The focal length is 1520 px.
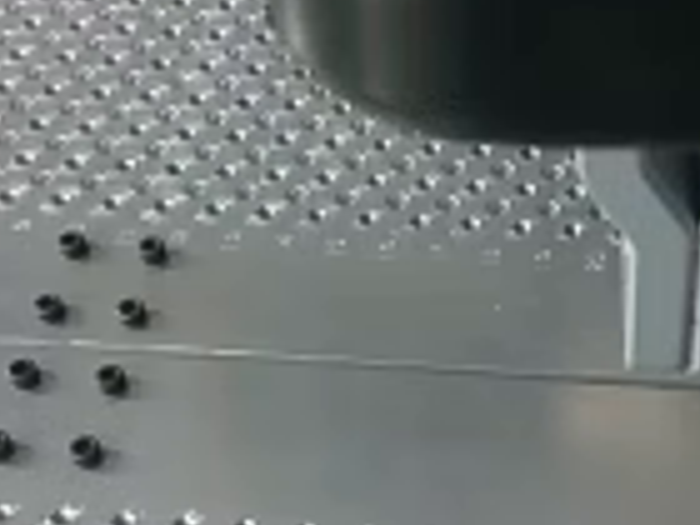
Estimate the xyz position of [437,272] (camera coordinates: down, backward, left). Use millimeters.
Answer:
(4, -574, -33)

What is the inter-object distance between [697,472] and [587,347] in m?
0.065

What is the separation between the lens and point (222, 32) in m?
0.672

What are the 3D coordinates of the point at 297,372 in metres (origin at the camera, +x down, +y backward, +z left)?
(0.039, -0.549, 0.018)

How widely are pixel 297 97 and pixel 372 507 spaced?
20.2cm

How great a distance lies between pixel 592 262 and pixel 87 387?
0.616 feet

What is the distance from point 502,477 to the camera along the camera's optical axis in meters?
0.512

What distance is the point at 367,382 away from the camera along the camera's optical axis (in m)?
0.543

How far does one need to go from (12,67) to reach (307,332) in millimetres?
197

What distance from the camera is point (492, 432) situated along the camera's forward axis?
52.4cm

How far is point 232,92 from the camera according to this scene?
2.125 feet

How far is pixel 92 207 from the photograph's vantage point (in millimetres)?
610

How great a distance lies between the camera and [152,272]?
587mm

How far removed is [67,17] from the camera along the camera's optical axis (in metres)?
0.687

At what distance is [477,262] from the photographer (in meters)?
0.574

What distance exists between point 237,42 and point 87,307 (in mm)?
151

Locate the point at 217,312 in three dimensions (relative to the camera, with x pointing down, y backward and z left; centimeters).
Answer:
(1.8, -57.0, 4.8)
